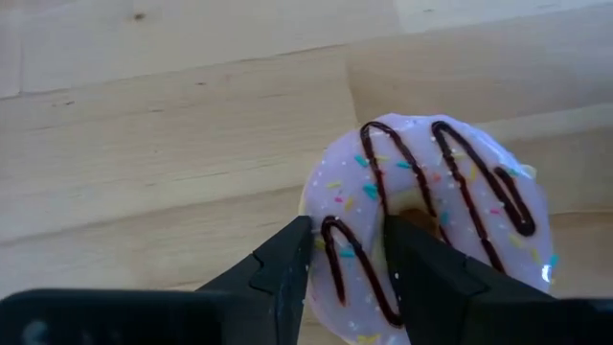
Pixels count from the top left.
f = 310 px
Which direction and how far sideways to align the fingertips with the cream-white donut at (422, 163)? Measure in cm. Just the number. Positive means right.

+2.6

